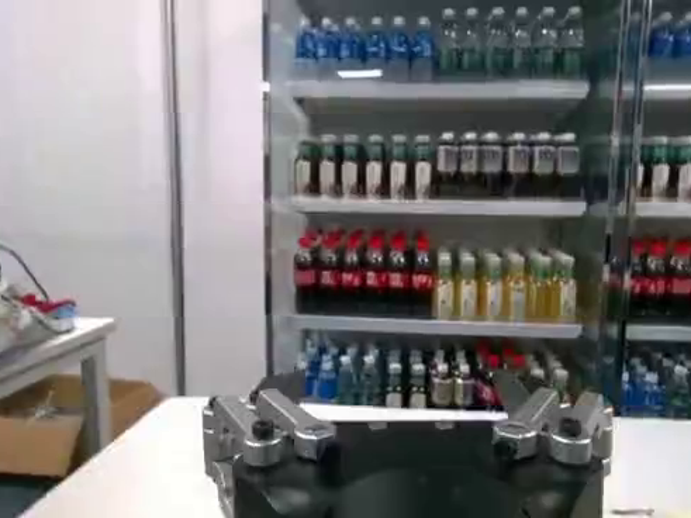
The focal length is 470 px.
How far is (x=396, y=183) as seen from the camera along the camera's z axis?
140.3 centimetres

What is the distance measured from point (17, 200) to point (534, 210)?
2.228 meters

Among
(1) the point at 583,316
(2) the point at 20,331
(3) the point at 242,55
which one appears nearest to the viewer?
(2) the point at 20,331

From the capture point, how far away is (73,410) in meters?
2.172

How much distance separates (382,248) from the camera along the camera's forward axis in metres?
1.445

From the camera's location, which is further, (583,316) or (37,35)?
(37,35)

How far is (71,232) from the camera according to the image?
2.185 m

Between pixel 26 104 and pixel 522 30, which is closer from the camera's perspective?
pixel 522 30

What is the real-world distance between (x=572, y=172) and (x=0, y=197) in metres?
2.413

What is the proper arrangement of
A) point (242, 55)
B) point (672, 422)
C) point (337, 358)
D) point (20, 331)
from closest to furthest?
point (672, 422) < point (20, 331) < point (337, 358) < point (242, 55)

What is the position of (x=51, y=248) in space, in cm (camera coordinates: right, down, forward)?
(-134.5, -4.8, 220.6)

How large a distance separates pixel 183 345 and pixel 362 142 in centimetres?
130.3

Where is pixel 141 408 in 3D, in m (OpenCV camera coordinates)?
(-0.881, 0.650, 2.054)

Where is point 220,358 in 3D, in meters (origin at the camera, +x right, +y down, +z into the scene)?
(-0.569, 0.454, 2.156)

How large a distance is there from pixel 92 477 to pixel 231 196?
66.07 inches

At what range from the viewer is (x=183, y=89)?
2051mm

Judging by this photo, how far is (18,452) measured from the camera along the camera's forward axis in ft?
5.931

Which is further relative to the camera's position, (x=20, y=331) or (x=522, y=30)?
(x=522, y=30)

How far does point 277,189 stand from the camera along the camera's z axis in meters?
1.379

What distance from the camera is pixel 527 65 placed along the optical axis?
1.364 metres

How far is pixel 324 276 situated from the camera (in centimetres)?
142.8

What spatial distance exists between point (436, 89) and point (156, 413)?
112.3 cm

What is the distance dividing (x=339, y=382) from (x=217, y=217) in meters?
1.024
